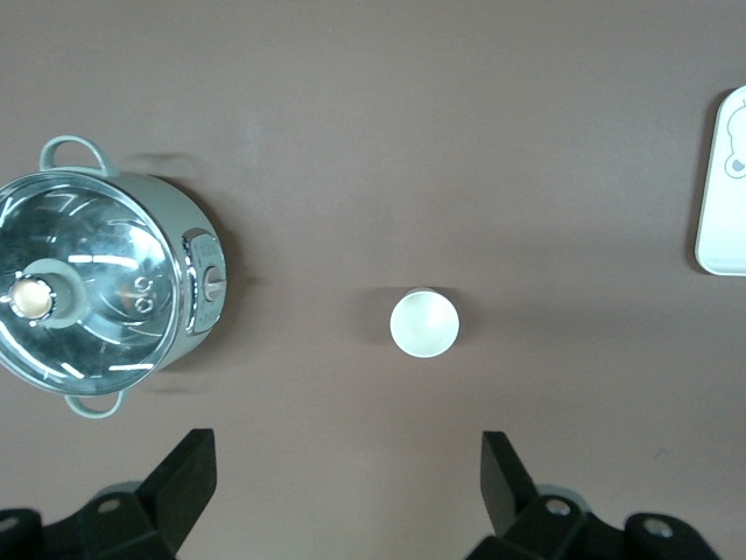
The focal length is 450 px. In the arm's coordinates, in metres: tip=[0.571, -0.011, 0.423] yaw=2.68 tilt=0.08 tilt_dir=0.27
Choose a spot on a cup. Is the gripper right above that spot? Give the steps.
Cup: at (423, 317)
Spot straight below the gripper: (388, 286)
Gap right in the picture ≈ 0.041 m
Gap up in the picture ≈ -0.024 m
Picture right, in the arm's axes = (cos(yaw), sin(yaw)) = (cos(2.68), sin(2.68)) = (-0.895, 0.445)
Picture up, in the arm's axes = (-sin(yaw), cos(yaw)) = (-0.445, -0.895)
Move = gap right · picture right + gap up · picture up = 0.041 · (-0.895, 0.445) + (-0.024) · (-0.445, -0.895) = (-0.026, 0.040) m
Target = tip + move = (0.571, -0.011) + (-0.026, 0.040) = (0.545, 0.029) m
Distance to move = √((-0.026)² + 0.040²) = 0.048 m
Lined up (within 0.02 m)? 0.048 ≥ 0.02, so no
